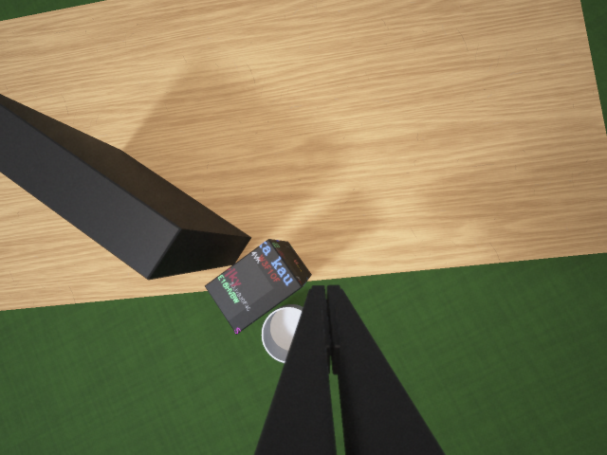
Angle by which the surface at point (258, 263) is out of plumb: 90°
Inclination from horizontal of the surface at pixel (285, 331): 0°
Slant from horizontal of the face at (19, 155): 0°
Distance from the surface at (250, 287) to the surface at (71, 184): 107 millimeters
